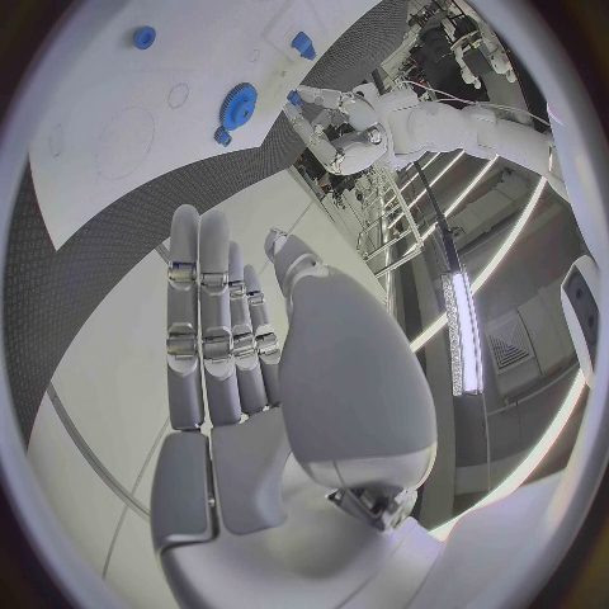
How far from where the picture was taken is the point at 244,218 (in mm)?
961

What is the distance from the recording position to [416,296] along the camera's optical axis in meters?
2.136

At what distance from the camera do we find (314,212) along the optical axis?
110.9 centimetres

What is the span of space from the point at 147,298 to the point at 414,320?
281.3cm

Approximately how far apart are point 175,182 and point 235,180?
0.206m

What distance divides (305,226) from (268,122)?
33.11 inches

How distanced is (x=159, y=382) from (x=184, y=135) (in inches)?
46.75

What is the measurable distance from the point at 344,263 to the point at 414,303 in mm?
1668

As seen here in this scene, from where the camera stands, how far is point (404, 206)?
98.8 centimetres

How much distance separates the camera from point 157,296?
0.879 m

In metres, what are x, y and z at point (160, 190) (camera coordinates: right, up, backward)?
(-0.193, 0.126, -0.171)

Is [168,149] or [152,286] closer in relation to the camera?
[168,149]

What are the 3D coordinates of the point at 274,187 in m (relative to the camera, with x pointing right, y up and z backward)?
(-0.166, 0.636, -1.051)

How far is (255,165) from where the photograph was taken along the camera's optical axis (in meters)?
0.391

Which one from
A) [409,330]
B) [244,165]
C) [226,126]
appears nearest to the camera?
[226,126]

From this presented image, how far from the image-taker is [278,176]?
1054mm

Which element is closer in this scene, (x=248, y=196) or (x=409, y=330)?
(x=248, y=196)

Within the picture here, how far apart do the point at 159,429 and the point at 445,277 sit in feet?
5.496

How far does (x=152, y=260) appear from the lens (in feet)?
2.765

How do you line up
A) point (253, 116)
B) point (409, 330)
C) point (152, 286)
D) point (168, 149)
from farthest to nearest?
point (409, 330) > point (152, 286) > point (253, 116) > point (168, 149)

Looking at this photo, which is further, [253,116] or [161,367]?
[161,367]

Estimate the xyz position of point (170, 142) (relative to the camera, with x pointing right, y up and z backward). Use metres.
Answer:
(-0.149, 0.150, -0.130)

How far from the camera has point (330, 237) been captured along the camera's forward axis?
1128 mm
